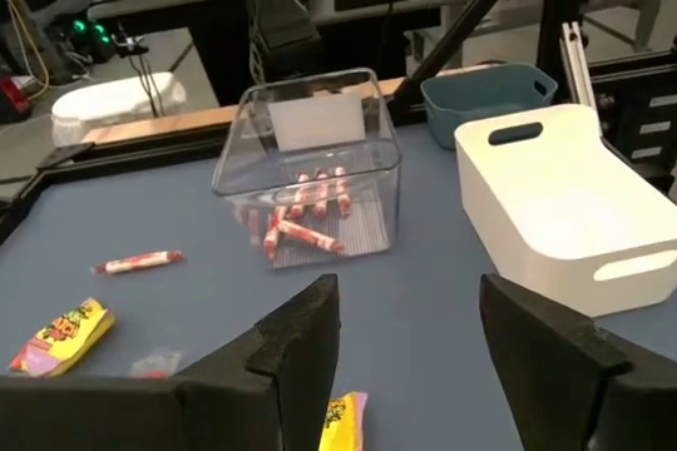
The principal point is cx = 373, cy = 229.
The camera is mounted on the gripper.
**Express the yellow packet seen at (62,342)'s location in a fingertip-centered frame whose axes match the camera (x right, y down, z forward). Units: cm.**
(-26.6, 7.4, 22.1)

**Estimate the striped pink-red candy roll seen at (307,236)'s position minus the fingertip point, component-wise along the camera axes x right, y down, z forward, in cm.**
(-6.8, -1.3, 24.9)

